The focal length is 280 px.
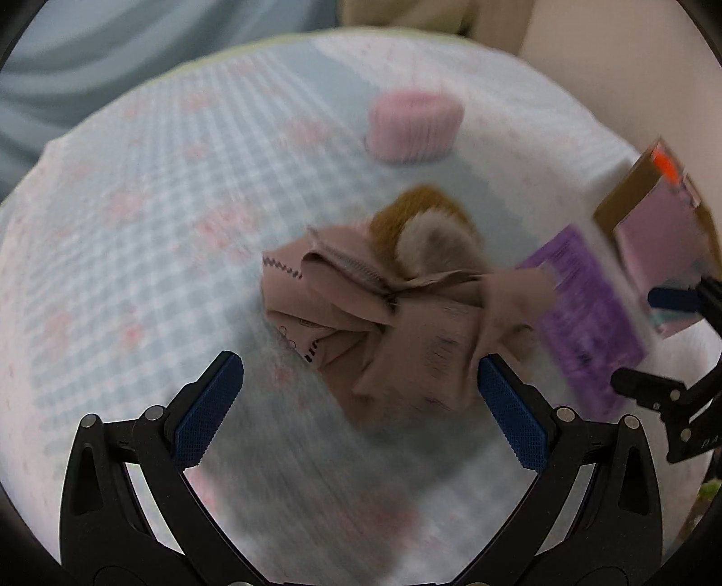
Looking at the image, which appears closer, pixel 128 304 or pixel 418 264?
pixel 418 264

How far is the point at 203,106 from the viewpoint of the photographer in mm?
251

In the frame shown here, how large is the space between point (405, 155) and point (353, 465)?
217 millimetres

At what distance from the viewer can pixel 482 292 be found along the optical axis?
0.106 metres

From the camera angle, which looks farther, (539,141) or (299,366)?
(539,141)

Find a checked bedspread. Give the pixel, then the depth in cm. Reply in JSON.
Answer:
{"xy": [158, 225], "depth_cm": 16.6}

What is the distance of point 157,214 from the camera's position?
0.559ft

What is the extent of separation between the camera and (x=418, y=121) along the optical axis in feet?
0.592

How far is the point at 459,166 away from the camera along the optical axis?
0.226 metres

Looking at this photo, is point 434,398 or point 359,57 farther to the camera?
point 359,57

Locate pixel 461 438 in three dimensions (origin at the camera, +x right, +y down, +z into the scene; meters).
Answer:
(0.053, 0.082, 0.123)

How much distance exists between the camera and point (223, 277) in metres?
0.153

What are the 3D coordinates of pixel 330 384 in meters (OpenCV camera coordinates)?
(-0.014, 0.049, 0.126)

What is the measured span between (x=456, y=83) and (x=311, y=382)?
0.461 meters

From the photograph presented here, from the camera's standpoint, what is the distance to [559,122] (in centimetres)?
34.9

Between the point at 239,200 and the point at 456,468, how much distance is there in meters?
0.218

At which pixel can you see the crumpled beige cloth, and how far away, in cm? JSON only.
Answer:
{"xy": [397, 311], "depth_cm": 10.9}

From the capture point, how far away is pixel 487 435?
4.88 inches

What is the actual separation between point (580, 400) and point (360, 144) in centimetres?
26.7
